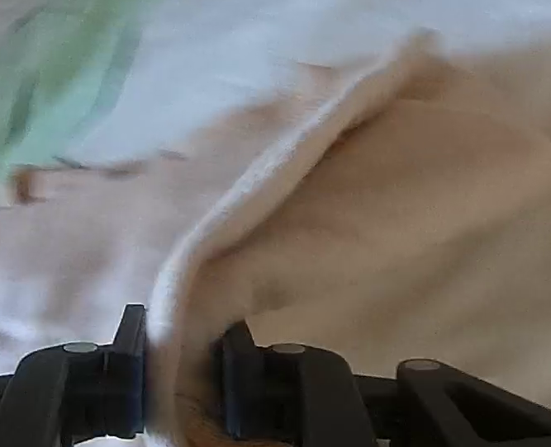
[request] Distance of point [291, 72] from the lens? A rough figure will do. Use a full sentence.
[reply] In this image, the depth of point [291, 72] is roughly 29 centimeters.
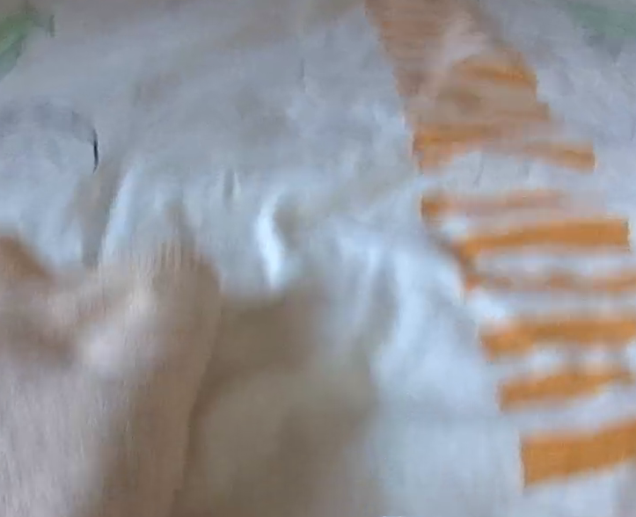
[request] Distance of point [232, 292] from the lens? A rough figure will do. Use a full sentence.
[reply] In this image, the depth of point [232, 292] is roughly 25 centimeters.
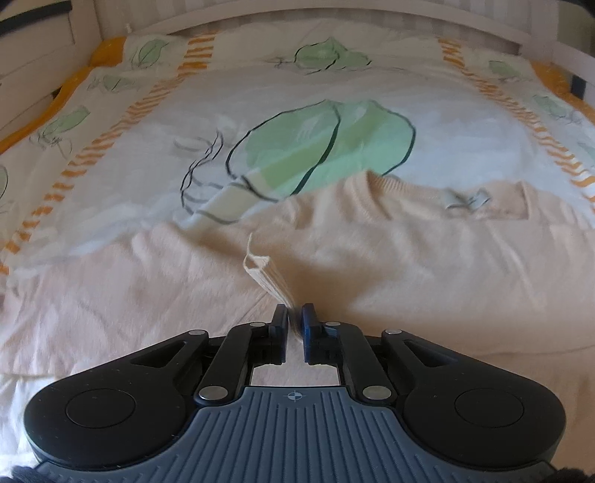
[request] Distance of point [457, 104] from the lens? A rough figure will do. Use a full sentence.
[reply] In this image, the depth of point [457, 104] is roughly 38 centimeters.
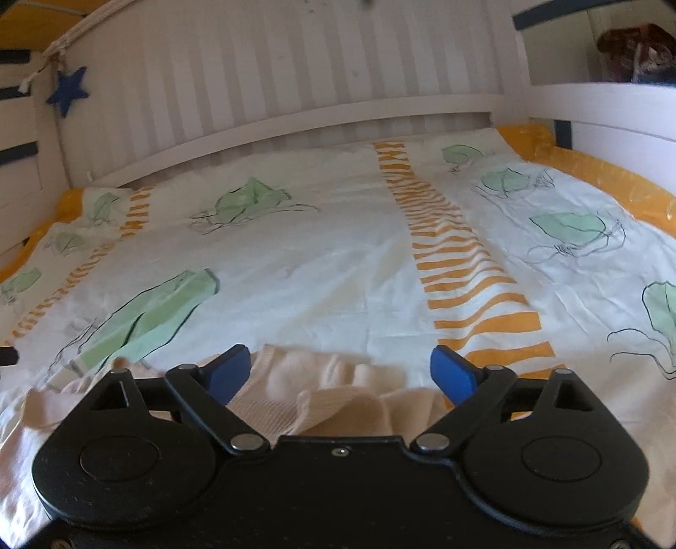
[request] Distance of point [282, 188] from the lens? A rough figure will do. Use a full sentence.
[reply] In this image, the depth of point [282, 188] is roughly 86 centimeters.
